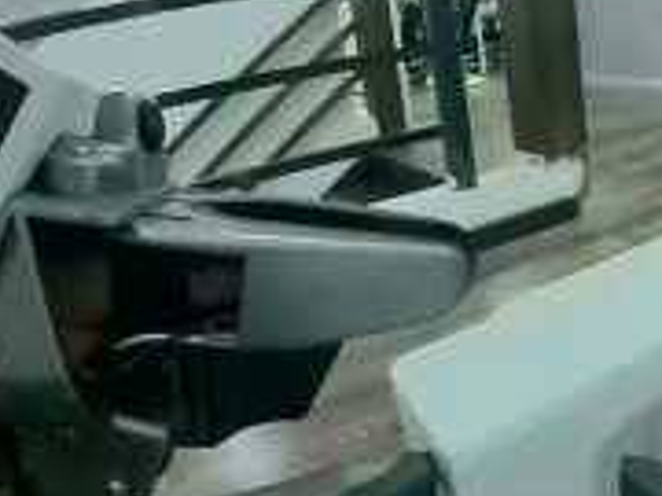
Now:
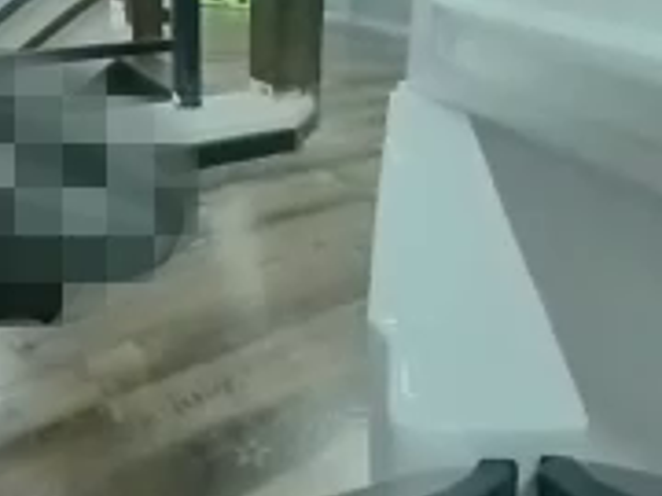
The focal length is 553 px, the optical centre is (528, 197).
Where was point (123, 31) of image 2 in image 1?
[368, 127]
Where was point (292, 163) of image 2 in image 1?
[579, 232]
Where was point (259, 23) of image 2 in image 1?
[518, 95]
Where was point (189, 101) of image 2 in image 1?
[465, 182]
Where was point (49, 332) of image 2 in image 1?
[380, 444]
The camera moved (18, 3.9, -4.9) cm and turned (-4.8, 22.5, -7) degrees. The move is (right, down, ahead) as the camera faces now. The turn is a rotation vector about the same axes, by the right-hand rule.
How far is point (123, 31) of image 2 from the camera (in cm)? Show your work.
Same point in image 1: (368, 127)
Lens distortion: too large to triangulate
Depth ≈ 211.6 cm
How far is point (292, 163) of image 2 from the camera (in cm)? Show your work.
Same point in image 1: (579, 232)
Lens distortion: too large to triangulate
Depth ≈ 124.2 cm
